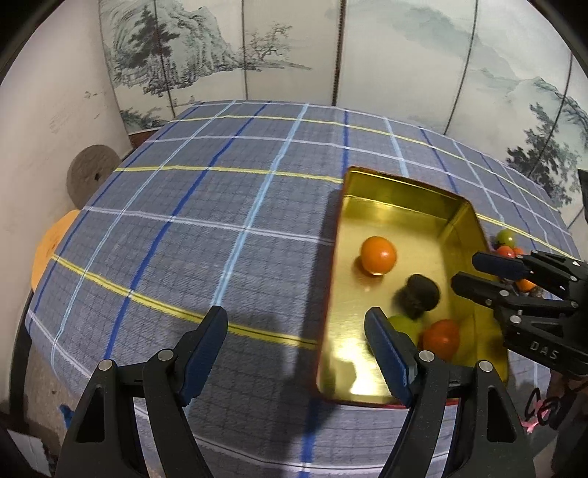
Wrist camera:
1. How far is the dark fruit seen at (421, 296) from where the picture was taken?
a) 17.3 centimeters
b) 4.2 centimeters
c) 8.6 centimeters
a
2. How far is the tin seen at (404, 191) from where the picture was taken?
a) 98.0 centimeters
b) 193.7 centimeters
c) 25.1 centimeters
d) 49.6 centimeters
c
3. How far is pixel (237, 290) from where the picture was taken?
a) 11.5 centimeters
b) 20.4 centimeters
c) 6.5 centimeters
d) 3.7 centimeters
b
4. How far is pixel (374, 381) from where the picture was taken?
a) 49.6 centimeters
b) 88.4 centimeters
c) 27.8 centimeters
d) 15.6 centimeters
d
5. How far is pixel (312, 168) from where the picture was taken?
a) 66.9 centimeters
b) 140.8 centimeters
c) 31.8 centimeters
c
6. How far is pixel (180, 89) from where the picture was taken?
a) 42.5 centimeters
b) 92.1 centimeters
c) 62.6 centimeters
b
